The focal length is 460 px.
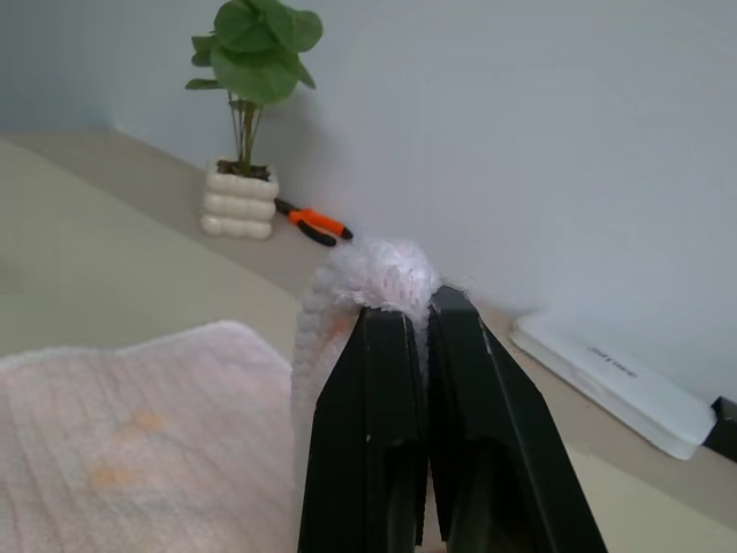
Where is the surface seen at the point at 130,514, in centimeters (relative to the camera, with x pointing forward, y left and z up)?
(23.7, 12.4, -12.6)

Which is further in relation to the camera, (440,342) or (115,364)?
(115,364)

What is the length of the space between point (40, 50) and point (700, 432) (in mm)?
1144

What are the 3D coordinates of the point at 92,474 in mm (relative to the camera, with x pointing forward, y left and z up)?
(251, 152, -110)

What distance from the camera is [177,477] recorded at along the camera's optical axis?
0.866 ft

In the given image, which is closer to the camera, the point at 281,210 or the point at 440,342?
the point at 440,342

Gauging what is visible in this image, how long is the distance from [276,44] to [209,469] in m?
0.386

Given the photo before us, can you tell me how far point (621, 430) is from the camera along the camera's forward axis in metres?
0.442

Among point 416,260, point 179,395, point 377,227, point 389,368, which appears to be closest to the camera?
point 389,368

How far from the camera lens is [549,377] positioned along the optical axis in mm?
492

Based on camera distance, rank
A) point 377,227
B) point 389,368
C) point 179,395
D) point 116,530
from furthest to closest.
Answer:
1. point 377,227
2. point 179,395
3. point 116,530
4. point 389,368

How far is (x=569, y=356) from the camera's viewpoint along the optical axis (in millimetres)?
485

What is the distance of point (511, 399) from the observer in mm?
64

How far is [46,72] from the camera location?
83.2 centimetres

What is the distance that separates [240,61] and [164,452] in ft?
1.199

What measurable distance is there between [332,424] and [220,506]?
0.235 metres

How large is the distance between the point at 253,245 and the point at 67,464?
344 mm

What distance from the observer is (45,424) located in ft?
0.884

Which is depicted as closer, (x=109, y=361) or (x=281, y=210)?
(x=109, y=361)

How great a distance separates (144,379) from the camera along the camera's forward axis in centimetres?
32.2

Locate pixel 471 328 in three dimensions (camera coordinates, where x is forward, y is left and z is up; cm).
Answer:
(7.4, -1.7, -0.8)

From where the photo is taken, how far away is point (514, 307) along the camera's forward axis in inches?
23.41

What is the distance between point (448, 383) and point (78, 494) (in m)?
0.259
